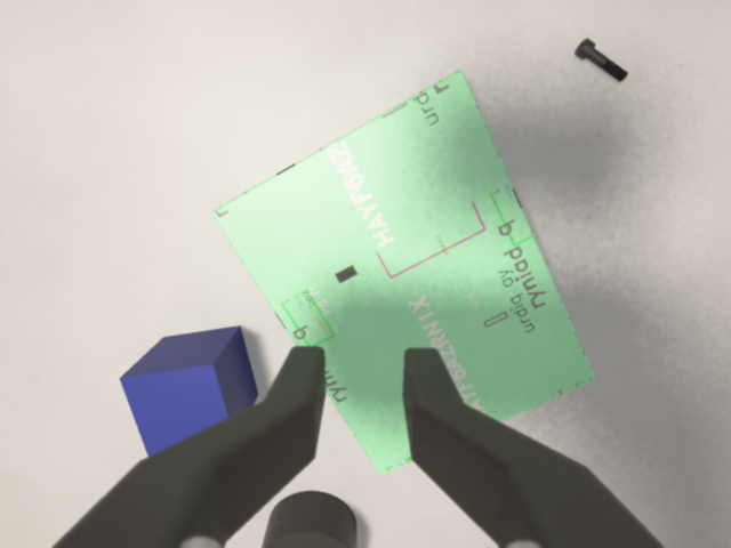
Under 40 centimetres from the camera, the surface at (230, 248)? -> Yes
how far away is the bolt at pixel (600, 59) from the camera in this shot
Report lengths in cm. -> 14.9 centimetres
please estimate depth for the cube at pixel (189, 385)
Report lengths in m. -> 0.152 metres
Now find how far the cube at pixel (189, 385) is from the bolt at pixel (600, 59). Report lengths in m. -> 0.189 metres
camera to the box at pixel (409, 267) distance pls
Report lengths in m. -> 0.153 metres
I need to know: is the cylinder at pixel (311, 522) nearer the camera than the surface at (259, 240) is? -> No
